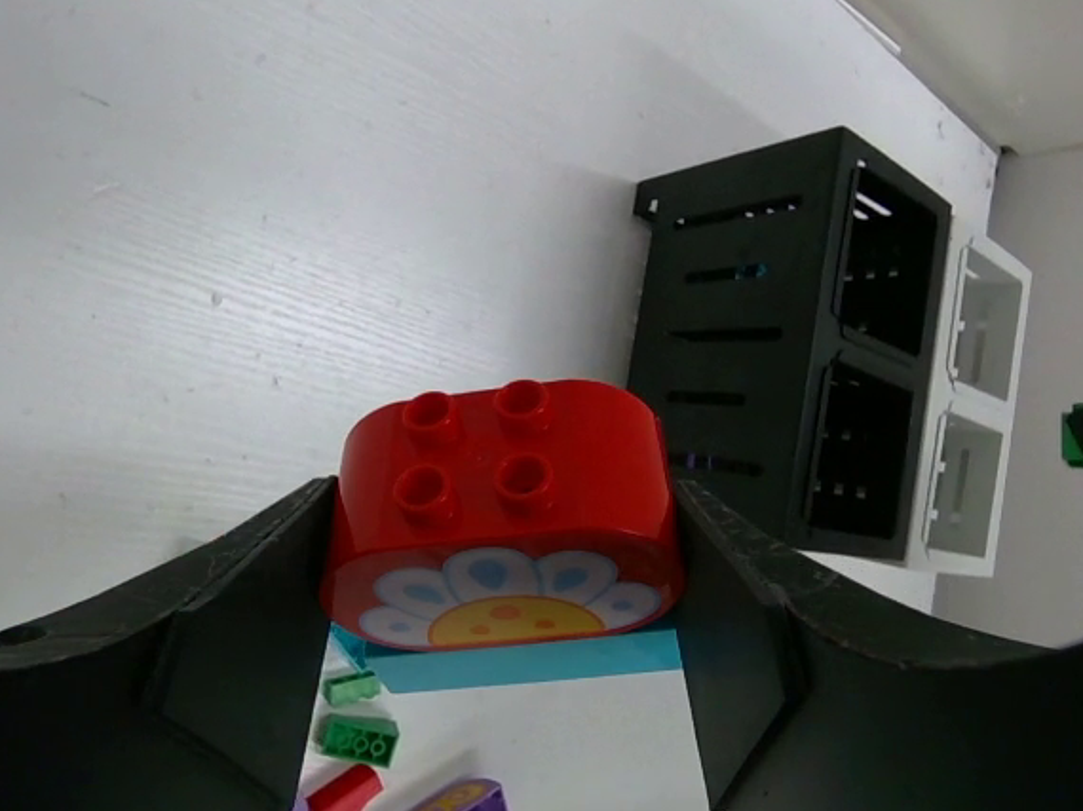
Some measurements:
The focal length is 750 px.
1. Please work out how wide the red lego is.
5.6 cm
